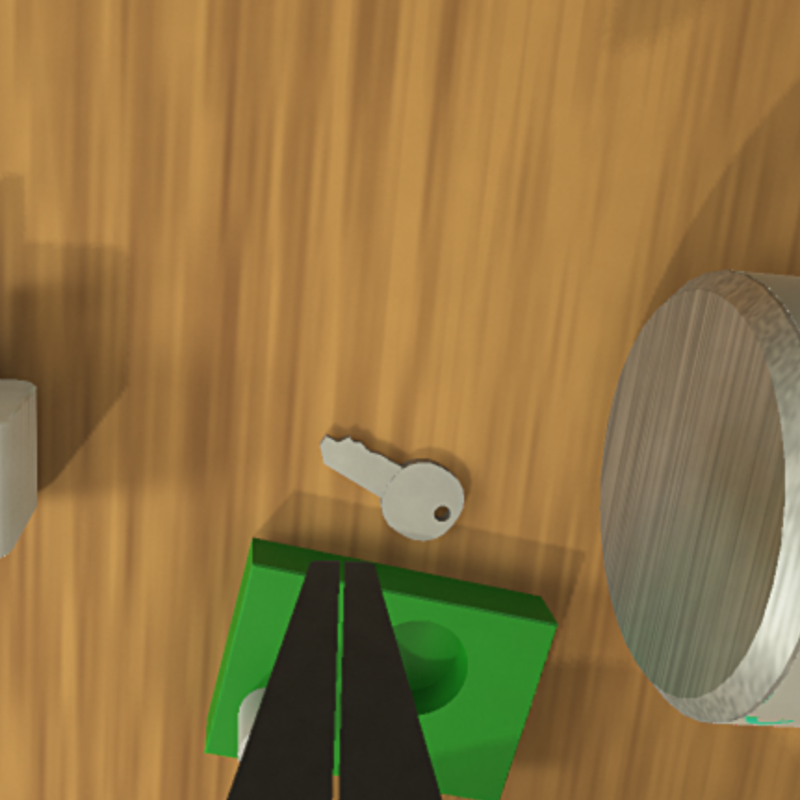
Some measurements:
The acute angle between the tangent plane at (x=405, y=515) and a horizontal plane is 0°.
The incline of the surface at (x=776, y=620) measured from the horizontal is 46°.
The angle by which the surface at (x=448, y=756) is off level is 0°.
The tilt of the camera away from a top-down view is 17°.
